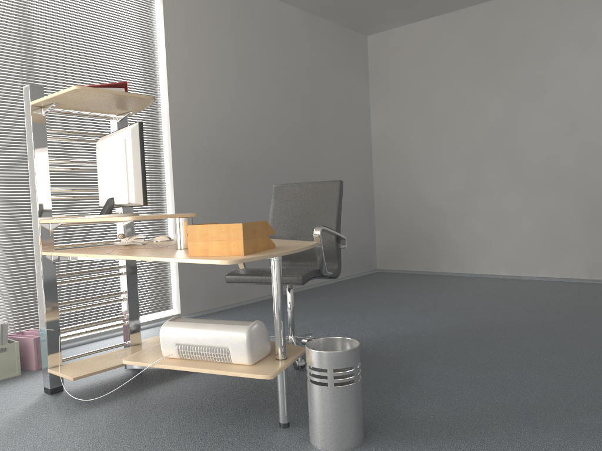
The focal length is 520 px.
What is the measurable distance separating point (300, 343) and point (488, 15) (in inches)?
172

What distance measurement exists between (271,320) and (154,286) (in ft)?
3.23

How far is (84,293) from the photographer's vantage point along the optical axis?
3754 mm

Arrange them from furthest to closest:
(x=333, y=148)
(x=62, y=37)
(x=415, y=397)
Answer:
1. (x=333, y=148)
2. (x=62, y=37)
3. (x=415, y=397)

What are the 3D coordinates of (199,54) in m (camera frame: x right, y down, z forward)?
(-0.88, -1.48, 4.50)

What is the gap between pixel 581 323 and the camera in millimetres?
3554

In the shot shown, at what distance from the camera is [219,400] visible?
2.46 m

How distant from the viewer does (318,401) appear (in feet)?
6.28

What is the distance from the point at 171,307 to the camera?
433 centimetres

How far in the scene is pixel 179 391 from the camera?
261 cm

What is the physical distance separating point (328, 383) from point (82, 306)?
5.17ft

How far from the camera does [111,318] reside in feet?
9.64

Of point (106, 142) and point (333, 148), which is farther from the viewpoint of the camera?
point (333, 148)

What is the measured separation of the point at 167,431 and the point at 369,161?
4952 millimetres

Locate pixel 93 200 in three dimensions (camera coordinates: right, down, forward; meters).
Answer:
(-1.52, -0.18, 3.82)

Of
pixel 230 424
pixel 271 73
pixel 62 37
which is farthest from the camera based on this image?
pixel 271 73

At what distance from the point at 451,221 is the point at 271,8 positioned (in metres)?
3.05

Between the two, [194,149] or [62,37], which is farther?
[194,149]

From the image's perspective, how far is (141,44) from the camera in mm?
4142

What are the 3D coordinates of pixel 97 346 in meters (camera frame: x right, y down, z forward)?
(-1.40, 0.83, 3.58)

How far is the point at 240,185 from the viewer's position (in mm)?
4860

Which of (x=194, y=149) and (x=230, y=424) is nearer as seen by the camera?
(x=230, y=424)

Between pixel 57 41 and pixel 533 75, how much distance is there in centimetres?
444
